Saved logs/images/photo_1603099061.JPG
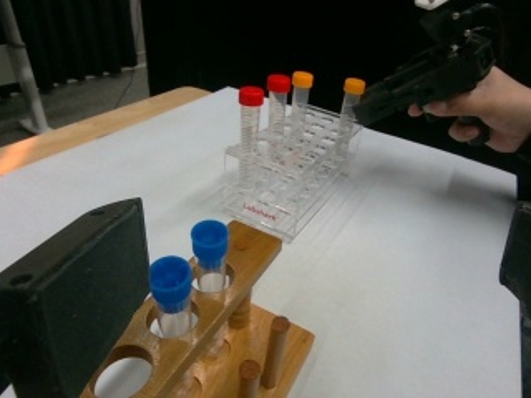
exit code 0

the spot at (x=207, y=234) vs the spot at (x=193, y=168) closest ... The spot at (x=207, y=234)
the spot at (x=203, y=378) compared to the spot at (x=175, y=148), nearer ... The spot at (x=203, y=378)
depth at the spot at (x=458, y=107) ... 13.5in
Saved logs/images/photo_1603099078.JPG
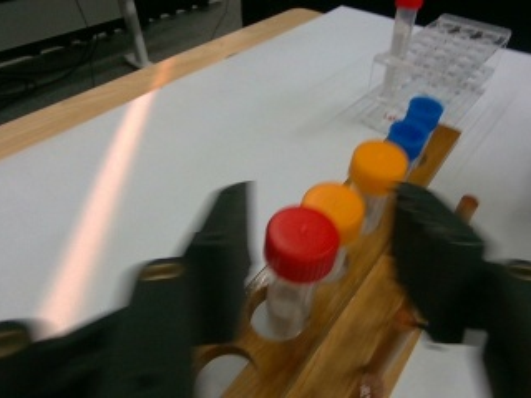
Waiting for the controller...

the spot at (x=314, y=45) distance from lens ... 20.5in
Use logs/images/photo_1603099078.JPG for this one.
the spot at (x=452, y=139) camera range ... 8.3in
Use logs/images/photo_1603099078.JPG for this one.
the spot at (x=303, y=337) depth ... 5.0in
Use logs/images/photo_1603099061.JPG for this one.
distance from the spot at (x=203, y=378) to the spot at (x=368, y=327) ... 5.0in
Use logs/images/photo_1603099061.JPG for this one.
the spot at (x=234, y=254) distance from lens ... 7.9in
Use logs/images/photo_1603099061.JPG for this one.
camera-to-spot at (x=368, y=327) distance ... 10.5in
